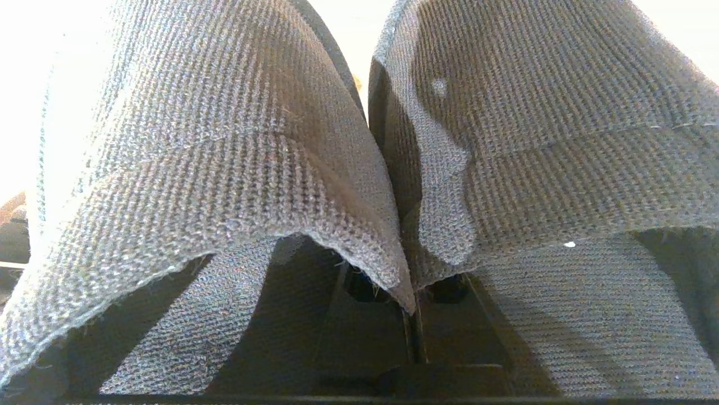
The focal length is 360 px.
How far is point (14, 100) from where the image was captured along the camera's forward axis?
40.4 centimetres

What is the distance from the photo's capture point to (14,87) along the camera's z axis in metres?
0.399
